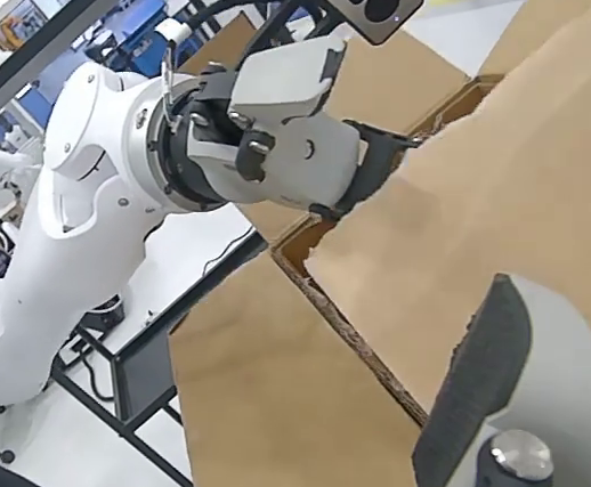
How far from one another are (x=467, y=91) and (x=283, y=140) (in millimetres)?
323

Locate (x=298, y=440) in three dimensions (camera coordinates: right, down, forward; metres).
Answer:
(0.001, 0.109, 0.297)

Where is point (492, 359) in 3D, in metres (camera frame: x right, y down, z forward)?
(0.031, 0.019, 0.090)

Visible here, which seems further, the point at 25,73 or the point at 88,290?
the point at 25,73

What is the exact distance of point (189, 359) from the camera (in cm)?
42.6

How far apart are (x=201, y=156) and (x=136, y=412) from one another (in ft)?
3.052

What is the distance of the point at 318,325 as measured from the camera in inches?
14.39

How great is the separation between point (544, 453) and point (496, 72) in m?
0.447

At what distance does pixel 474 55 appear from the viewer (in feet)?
7.732

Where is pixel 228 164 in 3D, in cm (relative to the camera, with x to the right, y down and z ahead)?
(-2.9, -3.1, 24.1)

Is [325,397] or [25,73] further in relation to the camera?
[25,73]

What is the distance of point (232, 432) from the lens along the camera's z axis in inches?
13.06

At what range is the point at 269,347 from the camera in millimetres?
378

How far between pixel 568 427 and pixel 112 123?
0.920ft

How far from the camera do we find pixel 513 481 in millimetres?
74

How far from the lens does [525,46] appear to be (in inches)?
17.83

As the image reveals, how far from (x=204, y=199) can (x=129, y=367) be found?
1.019m

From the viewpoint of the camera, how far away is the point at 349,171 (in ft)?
0.889

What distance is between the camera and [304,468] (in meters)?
0.280

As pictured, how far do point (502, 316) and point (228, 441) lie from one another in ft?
0.876
